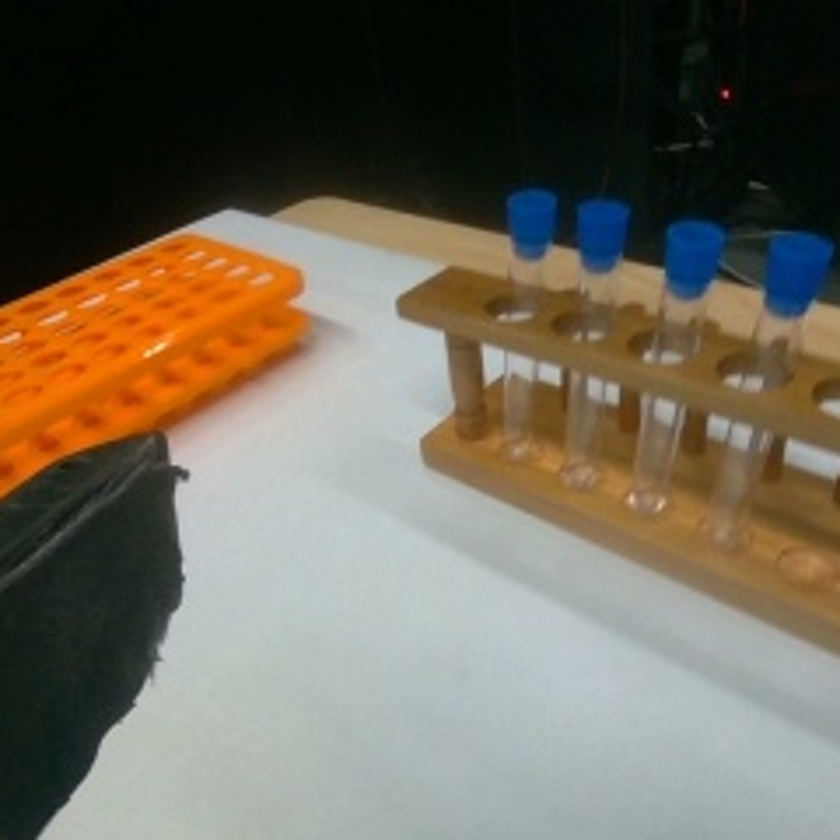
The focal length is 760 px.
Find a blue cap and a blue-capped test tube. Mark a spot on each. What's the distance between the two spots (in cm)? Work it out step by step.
Blue cap: pixel (799, 253), depth ≈ 20.5 cm
Blue-capped test tube: pixel (600, 211), depth ≈ 24.4 cm
Gap in the image plane ≈ 5.2 cm
Depth gap = 24.4 - 20.5 = 3.9 cm
Total distance = √(gap in the image plane² + depth gap²) = √(5.2² + 3.9²) = 6.5 cm
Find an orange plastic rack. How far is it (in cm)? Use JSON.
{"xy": [78, 365], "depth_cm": 35.8}
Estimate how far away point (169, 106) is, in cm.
126.0
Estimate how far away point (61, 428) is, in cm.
35.8
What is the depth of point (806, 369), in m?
0.229
